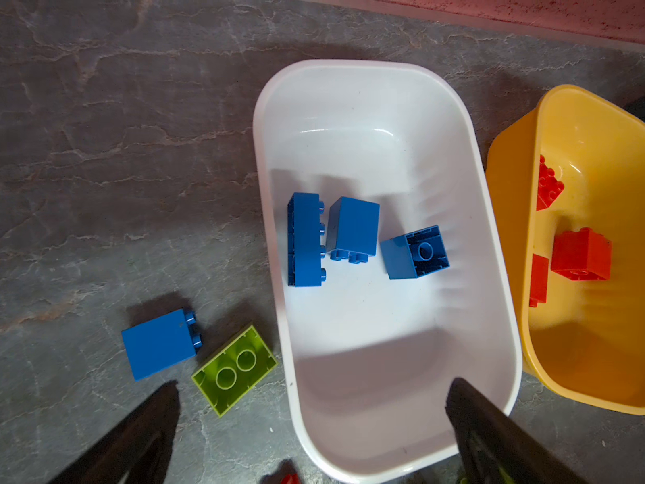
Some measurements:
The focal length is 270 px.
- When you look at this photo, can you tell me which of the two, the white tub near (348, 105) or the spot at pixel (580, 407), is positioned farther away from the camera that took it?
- The spot at pixel (580, 407)
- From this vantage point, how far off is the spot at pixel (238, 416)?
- 19.9 centimetres
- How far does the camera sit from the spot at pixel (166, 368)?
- 17.7 centimetres
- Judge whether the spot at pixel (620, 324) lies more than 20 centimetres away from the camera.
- Yes
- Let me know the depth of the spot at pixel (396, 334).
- 23.7 centimetres
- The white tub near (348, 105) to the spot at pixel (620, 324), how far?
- 32.1 centimetres
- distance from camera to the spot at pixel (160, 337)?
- 17.8 centimetres
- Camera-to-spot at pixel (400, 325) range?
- 24.0 centimetres
